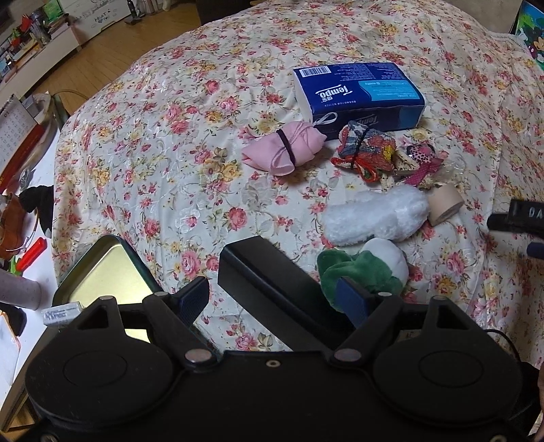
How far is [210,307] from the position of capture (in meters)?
0.255

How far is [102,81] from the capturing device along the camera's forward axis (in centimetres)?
115.2

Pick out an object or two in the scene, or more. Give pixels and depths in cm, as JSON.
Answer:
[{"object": "bed", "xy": [177, 143], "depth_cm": 31.6}, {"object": "black box", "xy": [258, 268], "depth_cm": 19.5}]

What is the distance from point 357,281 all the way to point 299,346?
0.080 metres

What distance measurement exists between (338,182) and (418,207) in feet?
0.323

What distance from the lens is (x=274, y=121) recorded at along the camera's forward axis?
1.065ft

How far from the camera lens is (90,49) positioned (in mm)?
1392

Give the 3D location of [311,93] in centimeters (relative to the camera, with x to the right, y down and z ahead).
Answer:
(4.3, -14.9, 26.5)

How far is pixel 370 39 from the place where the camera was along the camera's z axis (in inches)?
15.72

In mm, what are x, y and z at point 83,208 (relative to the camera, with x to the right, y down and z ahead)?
(-337, -23, 355)

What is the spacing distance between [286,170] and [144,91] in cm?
34.2

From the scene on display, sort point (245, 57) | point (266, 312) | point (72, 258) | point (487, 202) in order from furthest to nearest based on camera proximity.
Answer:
1. point (245, 57)
2. point (72, 258)
3. point (487, 202)
4. point (266, 312)

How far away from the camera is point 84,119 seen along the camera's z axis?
0.381 meters

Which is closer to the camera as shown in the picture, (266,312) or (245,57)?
(266,312)

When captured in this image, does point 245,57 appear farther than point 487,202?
Yes

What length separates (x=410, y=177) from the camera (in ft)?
0.823

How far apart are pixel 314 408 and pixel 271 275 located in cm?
15.3

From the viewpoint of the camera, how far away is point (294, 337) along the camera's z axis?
201 mm
